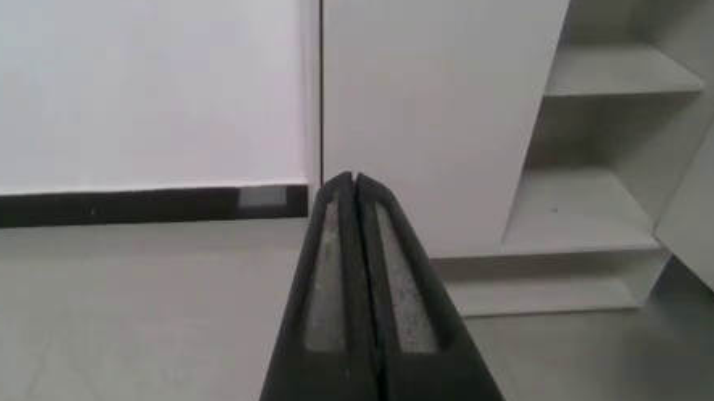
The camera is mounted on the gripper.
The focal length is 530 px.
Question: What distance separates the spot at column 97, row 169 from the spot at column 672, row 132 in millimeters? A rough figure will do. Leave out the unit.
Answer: 771

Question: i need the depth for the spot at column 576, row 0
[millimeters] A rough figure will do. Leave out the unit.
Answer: 713

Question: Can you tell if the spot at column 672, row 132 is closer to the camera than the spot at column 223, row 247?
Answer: Yes.

